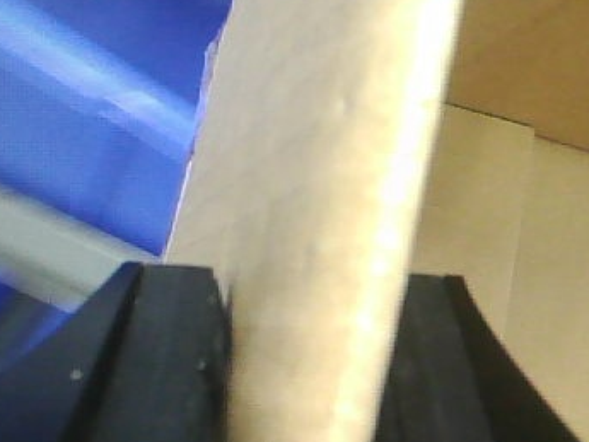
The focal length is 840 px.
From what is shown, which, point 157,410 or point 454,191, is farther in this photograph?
point 454,191

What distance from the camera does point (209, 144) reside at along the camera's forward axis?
0.183 metres

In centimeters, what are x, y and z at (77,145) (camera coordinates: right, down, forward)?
(-12.2, -4.2, 47.2)

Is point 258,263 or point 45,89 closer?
point 258,263

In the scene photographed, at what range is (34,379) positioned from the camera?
0.084m

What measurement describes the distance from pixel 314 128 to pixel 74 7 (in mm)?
606

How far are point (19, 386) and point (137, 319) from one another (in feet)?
0.066

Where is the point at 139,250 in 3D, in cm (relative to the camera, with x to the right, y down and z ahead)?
(-10.6, 2.0, 58.2)

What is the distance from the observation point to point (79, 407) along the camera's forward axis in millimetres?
80

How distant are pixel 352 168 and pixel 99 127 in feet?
1.242

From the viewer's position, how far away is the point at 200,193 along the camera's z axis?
174 millimetres

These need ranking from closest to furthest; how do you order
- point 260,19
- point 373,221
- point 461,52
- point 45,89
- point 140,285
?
point 373,221 < point 140,285 < point 260,19 < point 461,52 < point 45,89

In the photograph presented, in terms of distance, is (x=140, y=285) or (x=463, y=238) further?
(x=463, y=238)

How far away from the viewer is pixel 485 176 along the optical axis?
0.338 meters

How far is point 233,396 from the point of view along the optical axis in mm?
98

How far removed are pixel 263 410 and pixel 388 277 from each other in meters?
0.020

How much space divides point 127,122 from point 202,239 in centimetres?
28.9

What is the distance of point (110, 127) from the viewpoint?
1.442ft

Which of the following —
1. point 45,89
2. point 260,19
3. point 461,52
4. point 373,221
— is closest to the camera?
point 373,221

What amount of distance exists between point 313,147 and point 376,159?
14 mm

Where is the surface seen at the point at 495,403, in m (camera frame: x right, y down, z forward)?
(0.020, 0.018, 0.086)

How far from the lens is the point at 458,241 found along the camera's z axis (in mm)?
327

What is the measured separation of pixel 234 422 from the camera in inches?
3.72
